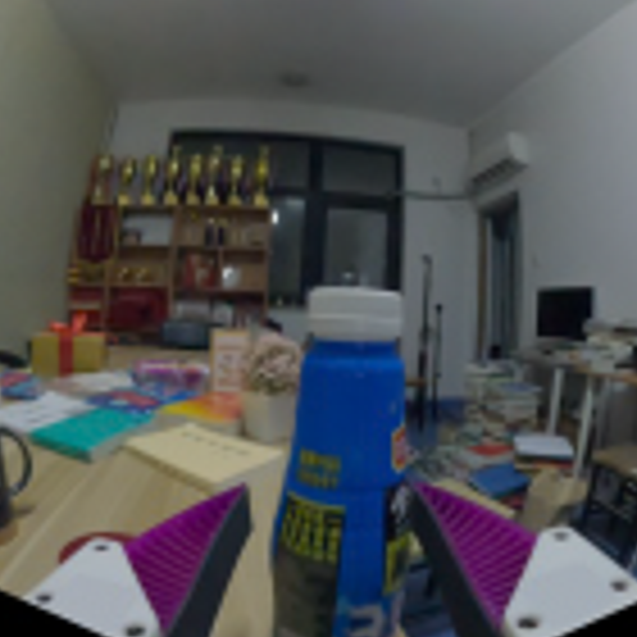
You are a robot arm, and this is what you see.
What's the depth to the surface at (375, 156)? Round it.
Approximately 372 centimetres.

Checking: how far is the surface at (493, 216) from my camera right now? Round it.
The camera is 359 centimetres from the surface at (493, 216).

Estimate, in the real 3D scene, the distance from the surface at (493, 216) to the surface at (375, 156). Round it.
Approximately 132 centimetres.

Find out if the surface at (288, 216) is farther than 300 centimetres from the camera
Yes

